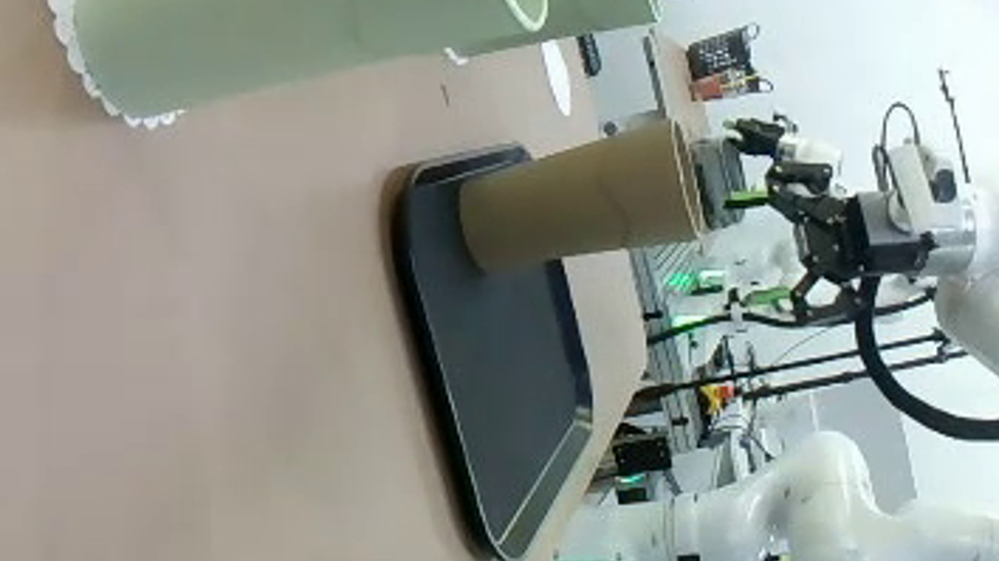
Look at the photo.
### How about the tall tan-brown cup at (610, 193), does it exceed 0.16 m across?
no

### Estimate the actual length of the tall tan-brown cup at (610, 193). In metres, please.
0.159 m

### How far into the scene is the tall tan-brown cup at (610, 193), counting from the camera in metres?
0.647 m

